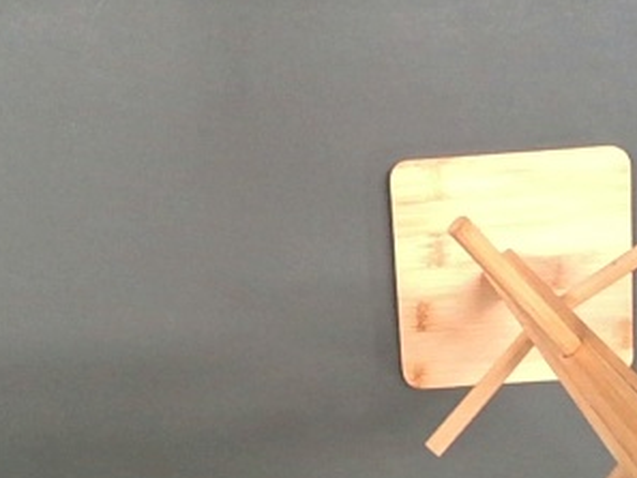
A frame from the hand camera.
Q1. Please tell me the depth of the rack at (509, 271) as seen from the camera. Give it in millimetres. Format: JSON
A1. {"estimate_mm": 332}

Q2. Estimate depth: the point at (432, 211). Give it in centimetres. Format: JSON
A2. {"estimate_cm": 56.5}

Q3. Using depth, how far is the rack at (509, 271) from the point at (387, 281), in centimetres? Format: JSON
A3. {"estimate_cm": 25.4}

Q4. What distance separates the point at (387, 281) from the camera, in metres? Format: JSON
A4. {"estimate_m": 0.584}

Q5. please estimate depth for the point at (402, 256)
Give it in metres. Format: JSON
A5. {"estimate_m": 0.571}

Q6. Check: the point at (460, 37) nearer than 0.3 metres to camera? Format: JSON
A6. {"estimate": false}

